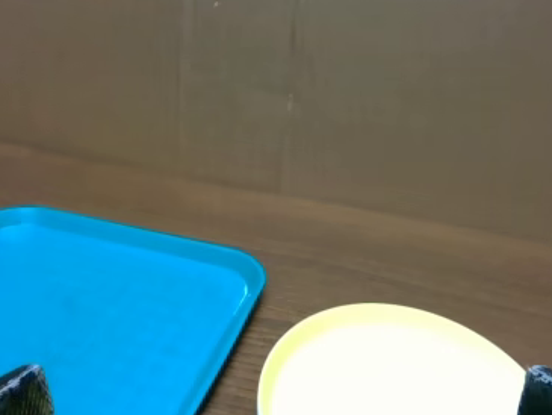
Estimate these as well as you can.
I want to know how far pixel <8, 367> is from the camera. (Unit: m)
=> 0.336
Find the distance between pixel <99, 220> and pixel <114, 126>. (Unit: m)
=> 0.220
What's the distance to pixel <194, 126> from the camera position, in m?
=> 0.657
